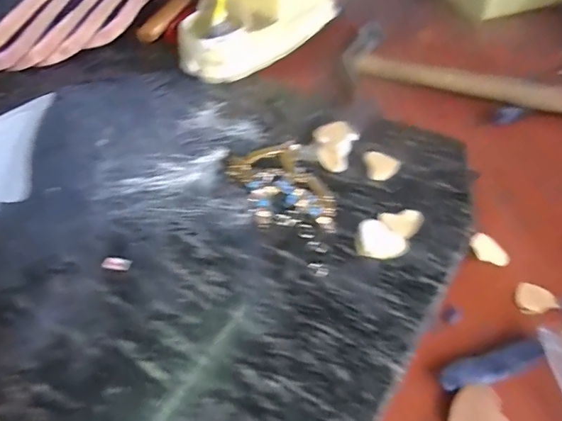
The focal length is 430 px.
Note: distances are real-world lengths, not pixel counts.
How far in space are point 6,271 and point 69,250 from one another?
0.042m

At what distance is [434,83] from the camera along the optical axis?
442 mm

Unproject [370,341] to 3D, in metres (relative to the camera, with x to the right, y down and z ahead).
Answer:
(0.053, 0.077, 0.255)

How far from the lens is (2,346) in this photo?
0.880 ft

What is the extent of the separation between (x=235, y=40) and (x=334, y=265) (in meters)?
0.266

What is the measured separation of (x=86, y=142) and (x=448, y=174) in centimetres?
31.7

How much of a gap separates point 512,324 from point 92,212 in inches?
12.14

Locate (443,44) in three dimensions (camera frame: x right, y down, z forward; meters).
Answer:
(0.182, -0.186, 0.481)

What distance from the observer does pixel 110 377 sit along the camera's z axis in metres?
0.251

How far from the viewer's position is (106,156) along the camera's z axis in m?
0.384

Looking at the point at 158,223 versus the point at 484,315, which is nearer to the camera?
the point at 484,315

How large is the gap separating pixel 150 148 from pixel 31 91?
17.8 centimetres

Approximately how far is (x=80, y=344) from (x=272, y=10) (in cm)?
36.2

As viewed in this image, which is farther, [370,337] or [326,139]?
[326,139]

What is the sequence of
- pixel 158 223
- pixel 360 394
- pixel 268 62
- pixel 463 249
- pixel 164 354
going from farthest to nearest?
pixel 268 62 > pixel 158 223 > pixel 463 249 > pixel 164 354 > pixel 360 394

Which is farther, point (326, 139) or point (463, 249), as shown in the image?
point (326, 139)

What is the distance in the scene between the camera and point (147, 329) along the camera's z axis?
10.64 inches

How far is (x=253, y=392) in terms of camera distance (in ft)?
0.786

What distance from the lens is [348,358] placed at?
249 millimetres

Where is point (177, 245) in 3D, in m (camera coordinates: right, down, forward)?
(-0.075, 0.025, 0.315)

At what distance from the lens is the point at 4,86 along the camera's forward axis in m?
0.477

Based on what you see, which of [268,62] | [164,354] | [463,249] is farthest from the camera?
[268,62]

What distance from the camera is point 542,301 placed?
0.912ft
